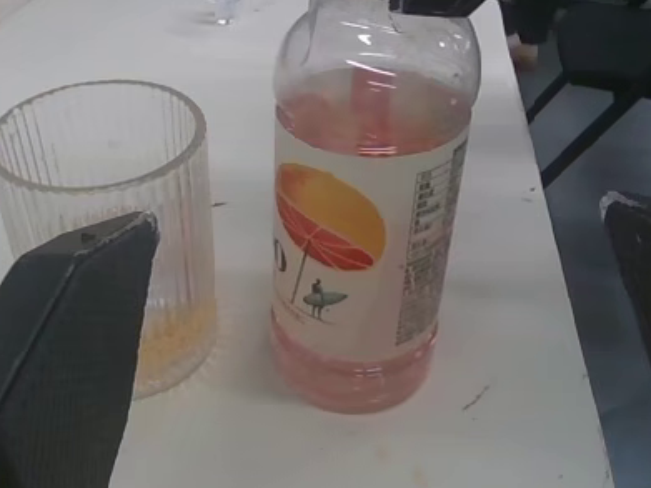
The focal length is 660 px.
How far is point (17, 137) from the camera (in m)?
0.215
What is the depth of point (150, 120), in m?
0.240
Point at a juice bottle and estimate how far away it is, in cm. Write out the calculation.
Pixel: (375, 85)
Edges: (277, 73), (471, 104)
Apparent size = sqrt((471 - 277)^2 + (104 - 73)^2) = 196 px
True size: about 5.4 cm
Depth = focal length * true size / apparent size = 660 * 5.4 / 196 = 18.2 cm
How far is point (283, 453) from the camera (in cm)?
22.2
